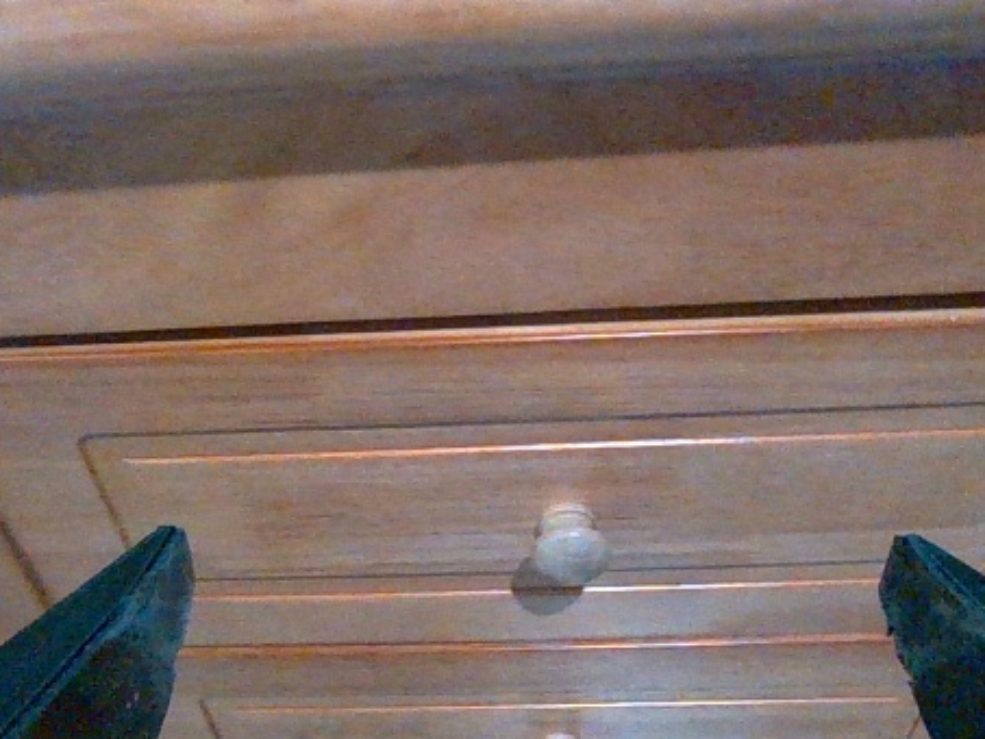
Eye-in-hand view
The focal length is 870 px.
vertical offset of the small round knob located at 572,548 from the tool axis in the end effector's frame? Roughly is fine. 99 millimetres down
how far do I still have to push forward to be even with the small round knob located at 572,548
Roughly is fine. 117 millimetres
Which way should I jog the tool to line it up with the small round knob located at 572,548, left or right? right
